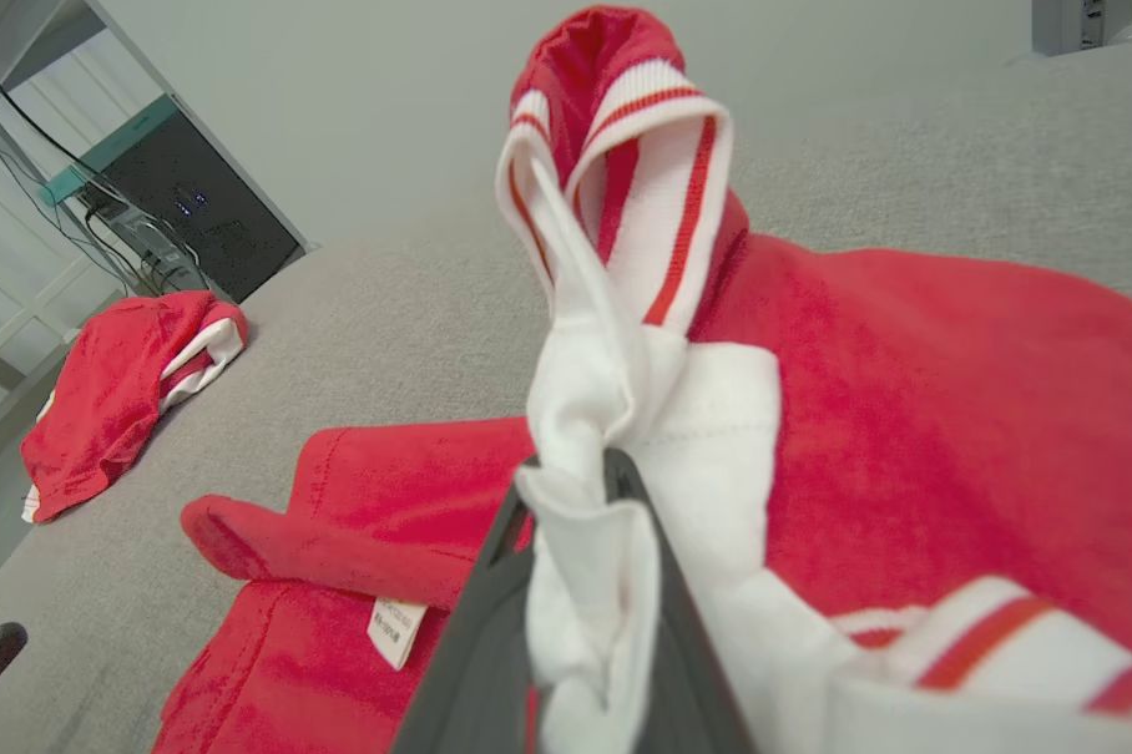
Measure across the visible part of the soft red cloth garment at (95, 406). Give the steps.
Actual span ≈ 17.5 cm
Opposite edges: (29, 475), (208, 291)
Apparent span = √((208 - 29)² + (475 - 291)²) = 257 px
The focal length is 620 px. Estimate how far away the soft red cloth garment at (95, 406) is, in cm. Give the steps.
Depth = focal length · actual span / apparent span = 620 · 17.5 / 257 = 42.2 cm
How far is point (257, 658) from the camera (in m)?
0.193
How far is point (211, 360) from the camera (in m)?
0.416
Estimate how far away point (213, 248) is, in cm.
159.3
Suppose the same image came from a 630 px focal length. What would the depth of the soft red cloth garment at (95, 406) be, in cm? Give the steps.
Depth = focal length · actual span / apparent span = 630 · 17.5 / 257 = 42.9 cm
